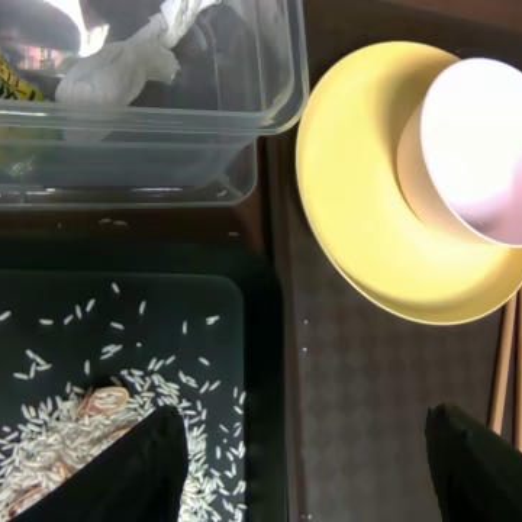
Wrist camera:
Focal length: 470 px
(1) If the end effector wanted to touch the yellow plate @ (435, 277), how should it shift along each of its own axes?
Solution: 88 millimeters right, then 74 millimeters down, then 204 millimeters forward
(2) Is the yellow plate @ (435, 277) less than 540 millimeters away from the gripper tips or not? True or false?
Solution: True
